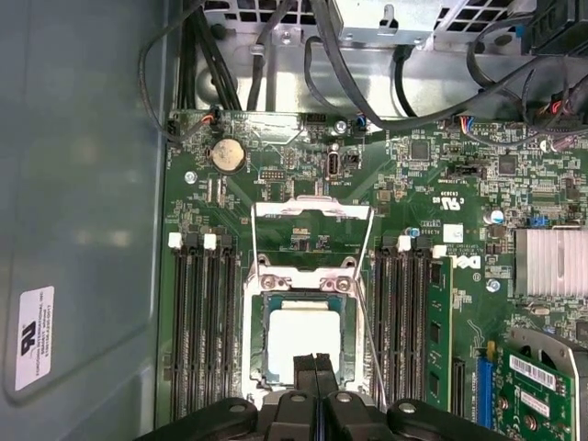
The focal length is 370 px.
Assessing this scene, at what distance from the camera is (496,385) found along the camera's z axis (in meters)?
0.213

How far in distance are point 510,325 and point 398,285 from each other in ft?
0.257

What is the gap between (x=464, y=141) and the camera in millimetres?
236

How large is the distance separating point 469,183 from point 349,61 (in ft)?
0.380

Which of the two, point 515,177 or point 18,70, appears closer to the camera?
point 18,70

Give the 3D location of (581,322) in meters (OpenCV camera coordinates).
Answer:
(0.186, 0.063, 0.232)

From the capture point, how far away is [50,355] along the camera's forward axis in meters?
0.125

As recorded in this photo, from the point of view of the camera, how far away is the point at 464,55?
0.829ft

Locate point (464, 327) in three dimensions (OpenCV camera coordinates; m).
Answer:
(0.110, 0.066, 0.231)

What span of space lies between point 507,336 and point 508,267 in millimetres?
44

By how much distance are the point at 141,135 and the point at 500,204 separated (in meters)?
0.223

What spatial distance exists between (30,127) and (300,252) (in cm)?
15.4

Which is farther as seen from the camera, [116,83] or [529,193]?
[529,193]

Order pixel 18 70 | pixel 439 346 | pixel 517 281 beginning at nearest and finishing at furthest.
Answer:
1. pixel 18 70
2. pixel 439 346
3. pixel 517 281

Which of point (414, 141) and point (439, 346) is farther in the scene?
point (414, 141)

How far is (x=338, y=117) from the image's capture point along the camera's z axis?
23.5 centimetres

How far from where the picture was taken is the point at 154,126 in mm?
217

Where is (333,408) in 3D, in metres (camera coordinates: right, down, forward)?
(0.012, 0.052, 0.103)

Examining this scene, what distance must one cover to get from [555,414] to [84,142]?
24.0cm

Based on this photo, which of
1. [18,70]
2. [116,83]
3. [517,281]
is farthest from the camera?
[517,281]

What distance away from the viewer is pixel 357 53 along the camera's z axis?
0.826 feet

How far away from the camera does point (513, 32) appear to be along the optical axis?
244mm

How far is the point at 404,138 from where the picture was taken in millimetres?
235
